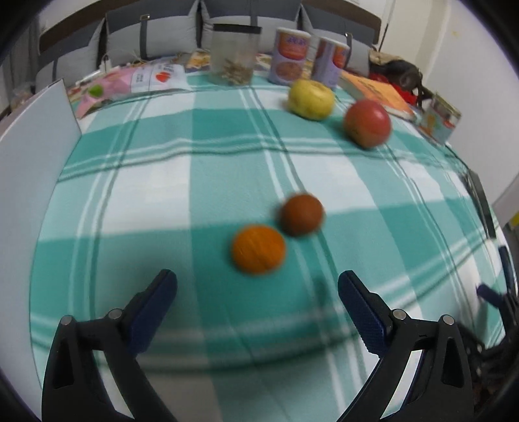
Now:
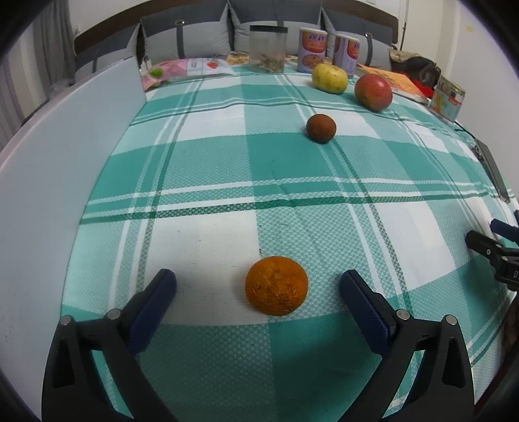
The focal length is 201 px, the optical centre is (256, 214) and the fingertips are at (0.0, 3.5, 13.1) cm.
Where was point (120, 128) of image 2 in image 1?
[47, 186]
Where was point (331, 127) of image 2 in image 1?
[316, 217]
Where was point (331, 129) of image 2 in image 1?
[316, 219]
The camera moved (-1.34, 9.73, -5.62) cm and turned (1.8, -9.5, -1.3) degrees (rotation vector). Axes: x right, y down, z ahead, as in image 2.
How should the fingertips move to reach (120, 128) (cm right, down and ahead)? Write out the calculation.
Same point in image 1: (47, 186)
Lens distortion: too large to triangulate
Depth by eye ~ 21.4 cm
Right of the camera ~ -19.0 cm
Down from the camera ~ -12.0 cm
From the fingertips = (right, down, depth) - fingertips = (-19.0, -12.0, 21.4) - (0.0, 3.5, 13.1) = (-19.0, -15.5, 8.3) cm
Between the fingers? no
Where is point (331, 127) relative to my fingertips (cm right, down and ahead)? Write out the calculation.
Same point in image 1: (316, 217)
Lens distortion: too large to triangulate
Depth by eye ~ 17.9 cm
Right of the camera ~ 7.5 cm
Down from the camera ~ -8.8 cm
From the fingertips = (right, down, depth) - fingertips = (7.5, -8.8, 17.9) - (0.0, 3.5, 13.1) = (7.5, -12.3, 4.8) cm
Between the fingers? no
